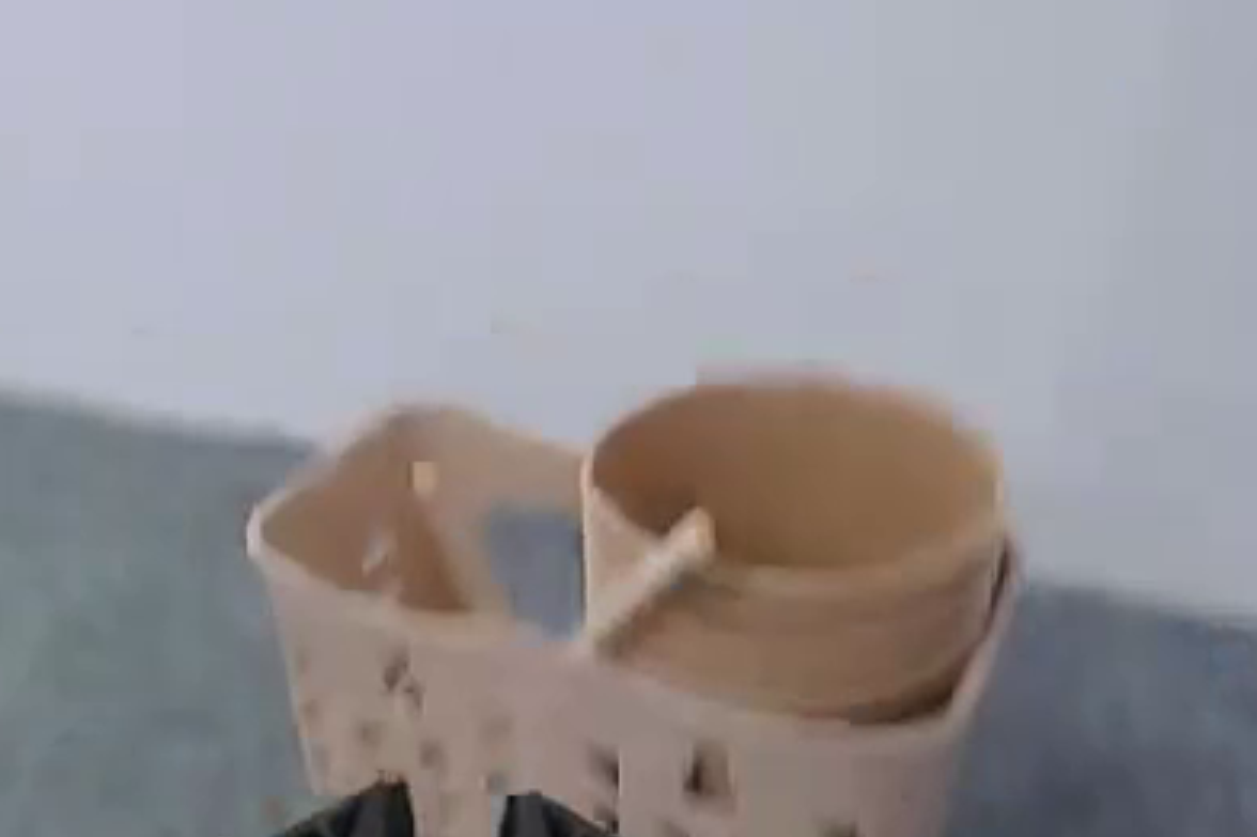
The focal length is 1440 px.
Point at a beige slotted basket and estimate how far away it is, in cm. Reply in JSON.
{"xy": [800, 825], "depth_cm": 26.7}
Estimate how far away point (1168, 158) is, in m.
0.430
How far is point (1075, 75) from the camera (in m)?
0.425
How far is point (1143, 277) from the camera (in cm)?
45.5
